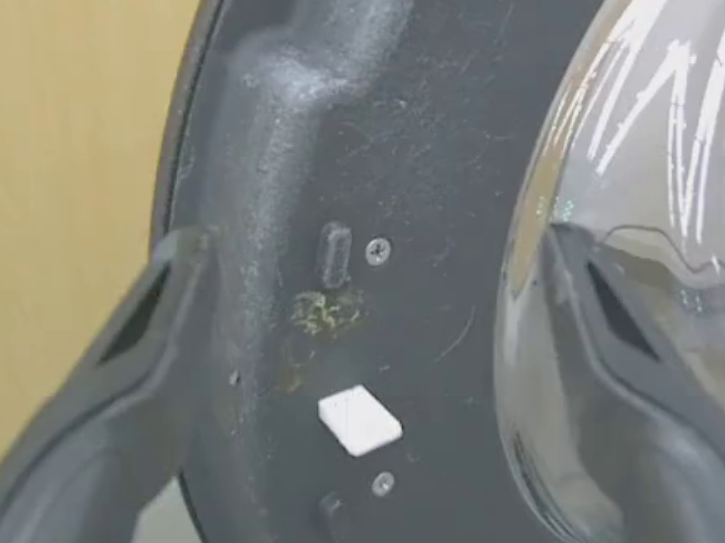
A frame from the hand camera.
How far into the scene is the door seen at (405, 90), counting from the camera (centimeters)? approximately 20.0cm
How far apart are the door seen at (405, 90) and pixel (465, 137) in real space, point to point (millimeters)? approximately 23mm
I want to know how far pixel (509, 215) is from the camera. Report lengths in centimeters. approximately 22.4cm
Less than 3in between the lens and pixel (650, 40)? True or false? false
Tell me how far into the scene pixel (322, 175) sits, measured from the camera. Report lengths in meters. approximately 0.196m
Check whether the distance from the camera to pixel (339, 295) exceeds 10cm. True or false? true
